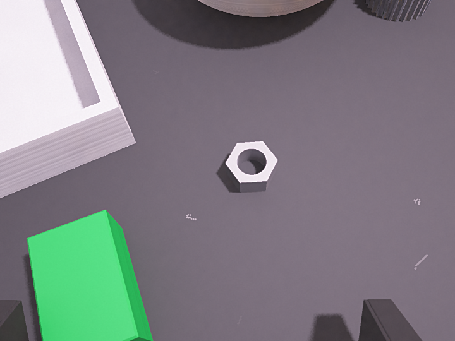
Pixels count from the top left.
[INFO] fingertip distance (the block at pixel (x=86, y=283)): 40 mm
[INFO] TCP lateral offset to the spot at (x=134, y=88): left: 36 mm
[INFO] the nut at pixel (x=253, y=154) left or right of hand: right
